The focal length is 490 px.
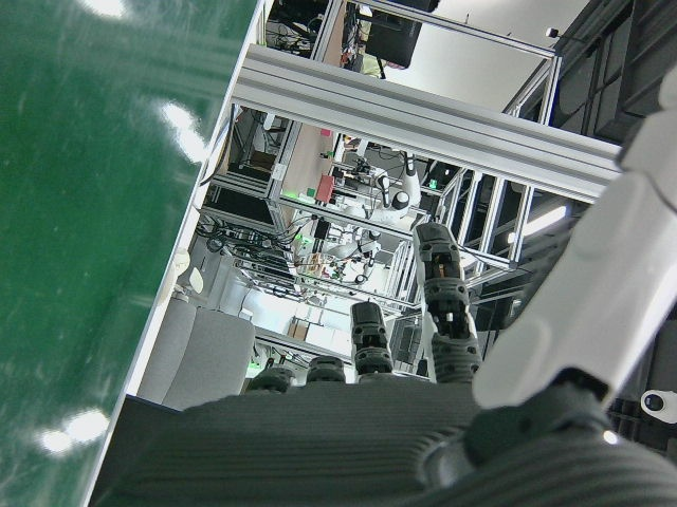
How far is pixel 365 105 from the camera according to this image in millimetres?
521

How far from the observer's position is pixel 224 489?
84 millimetres

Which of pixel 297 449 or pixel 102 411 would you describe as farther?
pixel 102 411

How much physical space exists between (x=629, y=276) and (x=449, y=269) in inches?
5.12

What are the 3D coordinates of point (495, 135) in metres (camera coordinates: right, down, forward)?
(0.164, -0.128, 0.518)

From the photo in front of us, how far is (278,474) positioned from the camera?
0.277ft

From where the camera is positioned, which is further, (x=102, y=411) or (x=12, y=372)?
(x=102, y=411)

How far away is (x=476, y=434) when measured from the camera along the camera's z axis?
0.084 m

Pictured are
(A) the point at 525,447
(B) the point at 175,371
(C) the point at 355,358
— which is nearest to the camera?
(A) the point at 525,447

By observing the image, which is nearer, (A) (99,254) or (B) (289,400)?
(B) (289,400)

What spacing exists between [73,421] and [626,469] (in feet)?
0.752

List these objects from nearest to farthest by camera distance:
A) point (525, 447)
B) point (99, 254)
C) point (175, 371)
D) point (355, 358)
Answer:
point (525, 447) < point (99, 254) < point (355, 358) < point (175, 371)

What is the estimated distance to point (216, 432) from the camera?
9.4cm

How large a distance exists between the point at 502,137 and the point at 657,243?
1.559 ft

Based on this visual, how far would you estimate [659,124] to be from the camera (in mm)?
83

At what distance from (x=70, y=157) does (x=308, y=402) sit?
0.118m

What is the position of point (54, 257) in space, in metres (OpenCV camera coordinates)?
(-0.099, 0.000, 0.170)

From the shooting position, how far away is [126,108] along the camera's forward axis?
0.187 meters

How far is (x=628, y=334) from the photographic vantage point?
7.4 cm

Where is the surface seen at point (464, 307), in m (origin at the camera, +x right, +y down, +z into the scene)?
(0.051, 0.021, 0.201)

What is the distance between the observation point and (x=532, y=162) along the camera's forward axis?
20.40 inches

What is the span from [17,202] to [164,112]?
9.4 centimetres
